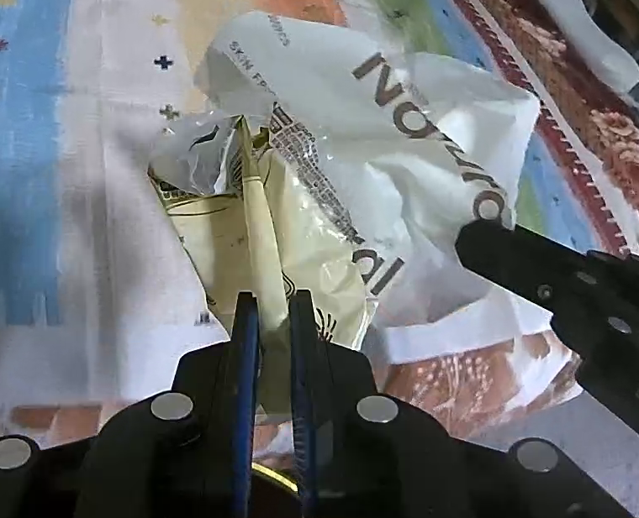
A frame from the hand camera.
### Is point (410, 12) further away from the camera than point (38, 37)?
yes

### which is deeper point (108, 235) or point (523, 53)
point (523, 53)

### Tell me the distance between the camera and point (543, 385).
51.8 cm

### How much distance separates the camera from point (369, 502)?
7.1 cm

### What is the depth value of point (581, 59)?
92.6 cm

